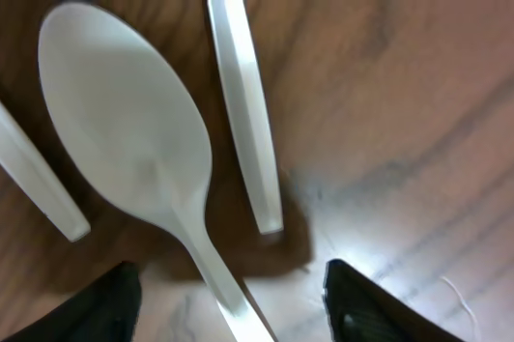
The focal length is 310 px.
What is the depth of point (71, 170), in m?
0.098
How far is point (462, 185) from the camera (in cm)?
10.3
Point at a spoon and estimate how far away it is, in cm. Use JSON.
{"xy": [126, 115], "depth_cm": 8.9}
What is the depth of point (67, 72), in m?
0.085
